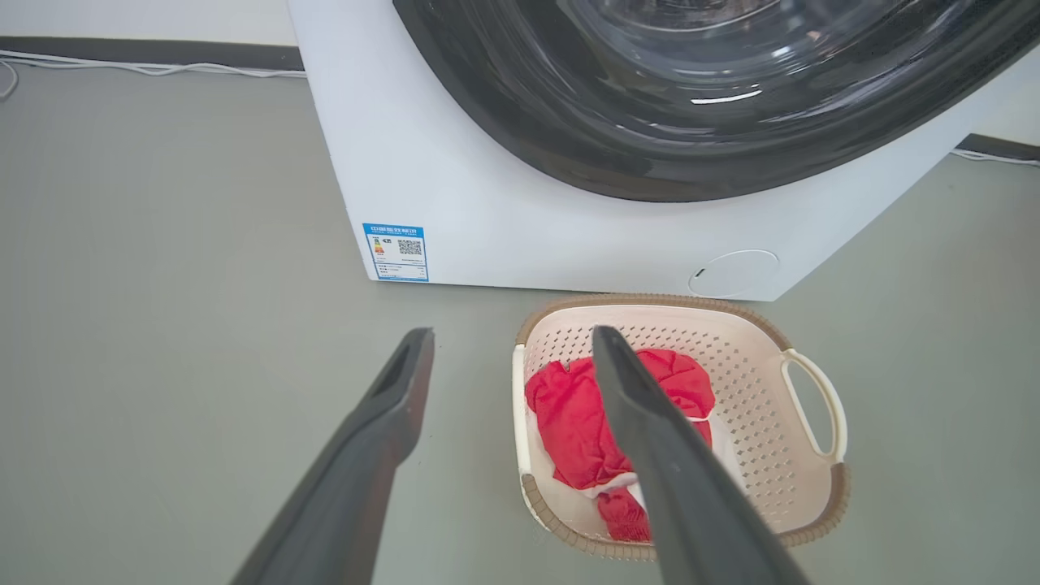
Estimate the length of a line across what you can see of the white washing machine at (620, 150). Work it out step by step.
Physical size ≈ 60.5 cm
Endpoints: (329, 150), (950, 150)
Size in the image = 950 - 329 = 621 px
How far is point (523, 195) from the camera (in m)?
0.423
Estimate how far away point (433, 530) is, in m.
0.413
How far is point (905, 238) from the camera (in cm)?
73.8
